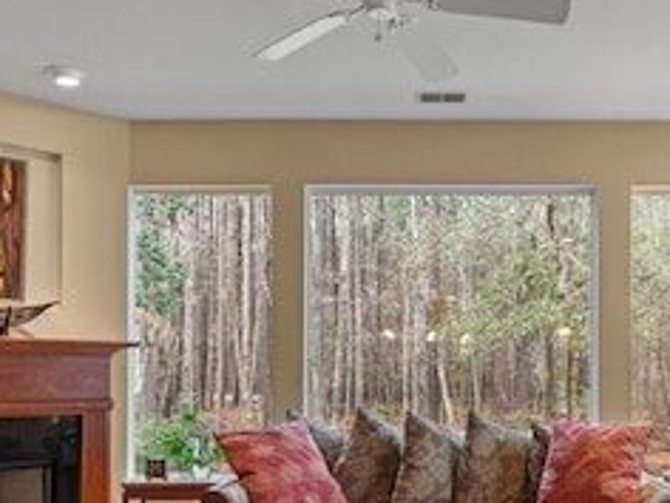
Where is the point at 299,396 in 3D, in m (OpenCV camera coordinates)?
(-0.20, 0.87, 5.20)

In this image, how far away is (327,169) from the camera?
5.34 meters

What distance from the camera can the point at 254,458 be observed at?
13.4 feet

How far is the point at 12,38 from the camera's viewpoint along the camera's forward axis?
429 centimetres

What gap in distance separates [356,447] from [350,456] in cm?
5

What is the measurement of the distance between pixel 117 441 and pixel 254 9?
2.67 metres

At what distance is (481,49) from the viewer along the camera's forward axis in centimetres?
418

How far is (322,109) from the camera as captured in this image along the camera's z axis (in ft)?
17.0

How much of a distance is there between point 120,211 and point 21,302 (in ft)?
2.54

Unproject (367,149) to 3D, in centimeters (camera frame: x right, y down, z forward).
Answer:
(21, -58, 533)

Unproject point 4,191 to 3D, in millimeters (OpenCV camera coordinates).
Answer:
(-1765, -291, 5071)

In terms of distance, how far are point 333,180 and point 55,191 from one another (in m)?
1.57

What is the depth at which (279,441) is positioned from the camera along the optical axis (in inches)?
164

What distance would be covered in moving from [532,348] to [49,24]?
119 inches

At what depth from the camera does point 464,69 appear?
4470 millimetres

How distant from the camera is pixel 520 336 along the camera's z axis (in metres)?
5.15

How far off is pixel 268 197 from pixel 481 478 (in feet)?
7.14

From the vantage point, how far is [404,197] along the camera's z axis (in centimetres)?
535
